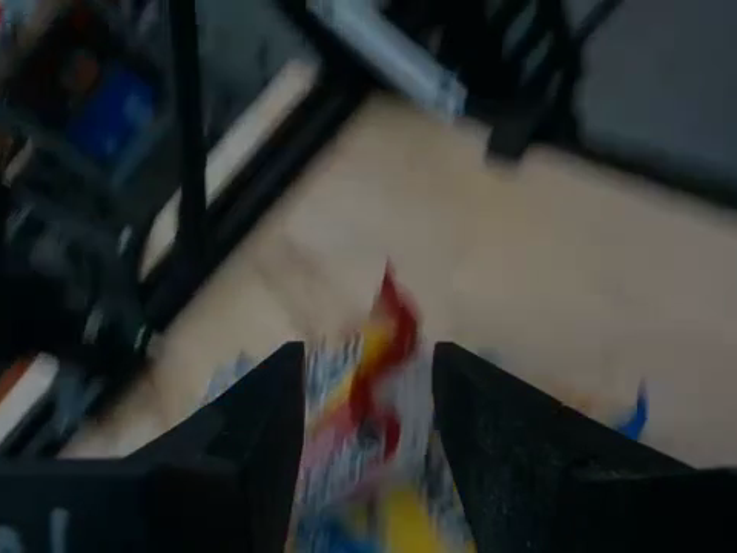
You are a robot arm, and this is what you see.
Q: How far back from the lens is the point at column 13, row 263?
A: 398 millimeters.
Q: Estimate, in the real 3D scene, the distance from the point at column 6, row 303 to the point at column 40, row 453.
A: 163 millimeters.
Q: Distance of the point at column 441, row 34 from the lens?
A: 431 millimeters.
Q: 320 millimeters: is the point at column 40, row 453 farther than that from the camera? (Y/N)
A: Y.
Q: The point at column 340, row 39 or the point at column 637, row 201, which one's closer?
A: The point at column 637, row 201.
Q: I need to know: is the point at column 6, row 303 nearer the camera than the point at column 115, row 523 is? (Y/N)
A: N.
